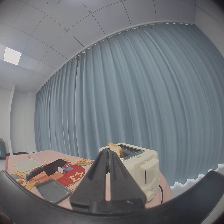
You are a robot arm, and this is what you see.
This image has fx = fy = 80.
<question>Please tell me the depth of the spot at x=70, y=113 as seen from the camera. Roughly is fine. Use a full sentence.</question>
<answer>The z-distance from the camera to the spot at x=70, y=113 is 135 centimeters.</answer>
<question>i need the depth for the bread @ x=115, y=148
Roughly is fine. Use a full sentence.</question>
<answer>In this image, the depth of the bread @ x=115, y=148 is roughly 23 centimeters.</answer>
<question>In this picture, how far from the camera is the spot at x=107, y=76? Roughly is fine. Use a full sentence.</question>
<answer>The z-distance from the camera to the spot at x=107, y=76 is 116 centimeters.</answer>
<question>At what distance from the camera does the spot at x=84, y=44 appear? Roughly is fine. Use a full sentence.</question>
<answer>From the viewpoint of this photo, the spot at x=84, y=44 is 137 centimeters away.</answer>
